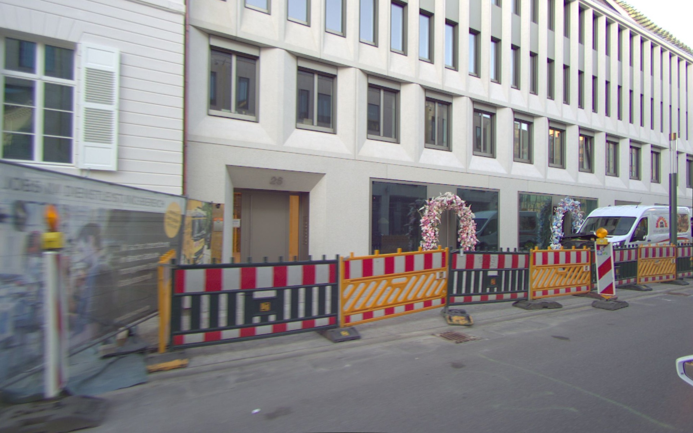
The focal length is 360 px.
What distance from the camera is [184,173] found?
9431 mm

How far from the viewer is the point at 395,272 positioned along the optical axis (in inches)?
216

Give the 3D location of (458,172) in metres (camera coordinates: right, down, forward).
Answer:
(4.38, -1.81, 14.25)

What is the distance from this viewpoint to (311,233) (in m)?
11.6

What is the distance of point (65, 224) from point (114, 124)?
18.9ft

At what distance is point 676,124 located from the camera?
24.5 m

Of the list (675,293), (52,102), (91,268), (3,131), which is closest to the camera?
(91,268)

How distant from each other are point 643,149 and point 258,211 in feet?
78.0

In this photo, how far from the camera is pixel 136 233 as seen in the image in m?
4.82

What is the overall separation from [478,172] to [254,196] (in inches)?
359

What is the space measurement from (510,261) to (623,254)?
14.2ft

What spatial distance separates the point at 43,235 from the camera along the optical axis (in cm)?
330

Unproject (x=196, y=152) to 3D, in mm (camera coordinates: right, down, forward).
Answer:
(-4085, -1729, 9545)

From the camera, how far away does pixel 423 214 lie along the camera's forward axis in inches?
510

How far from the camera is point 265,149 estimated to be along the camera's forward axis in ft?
34.2

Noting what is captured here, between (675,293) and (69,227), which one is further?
(675,293)

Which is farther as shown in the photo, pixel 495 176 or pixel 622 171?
pixel 622 171

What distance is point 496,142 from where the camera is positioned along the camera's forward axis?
1561 centimetres

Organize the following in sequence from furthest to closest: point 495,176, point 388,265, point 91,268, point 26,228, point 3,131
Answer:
1. point 495,176
2. point 3,131
3. point 388,265
4. point 91,268
5. point 26,228

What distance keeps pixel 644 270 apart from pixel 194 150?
12.4 m

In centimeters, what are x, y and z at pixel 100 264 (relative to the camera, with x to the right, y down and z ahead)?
(-287, 50, 410)

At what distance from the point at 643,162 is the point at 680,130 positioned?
581 cm
